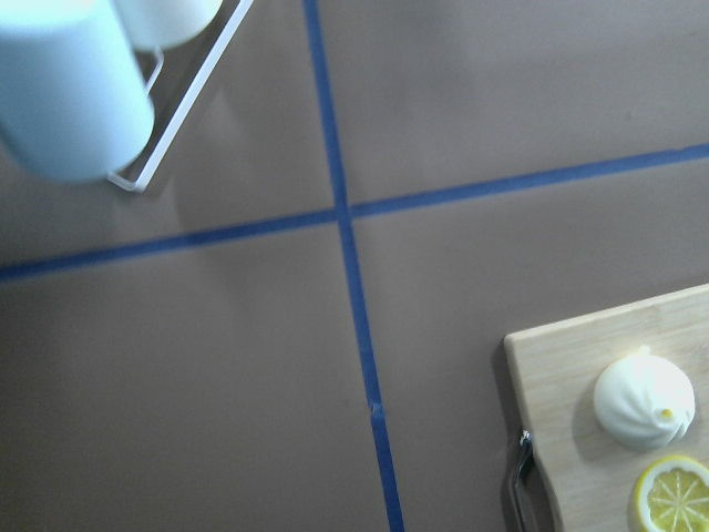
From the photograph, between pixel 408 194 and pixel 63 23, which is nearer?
pixel 63 23

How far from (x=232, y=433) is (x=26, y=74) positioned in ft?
0.803

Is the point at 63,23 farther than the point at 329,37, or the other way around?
the point at 329,37

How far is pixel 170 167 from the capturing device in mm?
356

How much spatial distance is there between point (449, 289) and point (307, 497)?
173 millimetres

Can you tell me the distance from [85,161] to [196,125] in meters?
0.109

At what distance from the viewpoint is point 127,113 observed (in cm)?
26.5

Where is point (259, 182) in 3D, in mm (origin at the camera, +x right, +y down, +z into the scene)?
(-66, -60, 357)

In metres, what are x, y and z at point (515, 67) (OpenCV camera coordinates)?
(0.112, -0.141, 0.360)

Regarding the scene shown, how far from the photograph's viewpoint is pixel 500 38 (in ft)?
1.180

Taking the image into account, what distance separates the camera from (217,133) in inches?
14.04

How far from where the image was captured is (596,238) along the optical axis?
360 mm

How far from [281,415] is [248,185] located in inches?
6.30

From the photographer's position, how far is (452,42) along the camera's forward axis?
35.9 cm

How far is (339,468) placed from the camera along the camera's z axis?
355mm

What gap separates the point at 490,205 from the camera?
359mm

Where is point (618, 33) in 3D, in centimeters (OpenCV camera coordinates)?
(18.5, -16.5, 36.1)

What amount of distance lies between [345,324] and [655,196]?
0.235 m

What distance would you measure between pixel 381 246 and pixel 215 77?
16.4cm

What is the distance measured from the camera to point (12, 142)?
0.826 ft

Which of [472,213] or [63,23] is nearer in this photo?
[63,23]
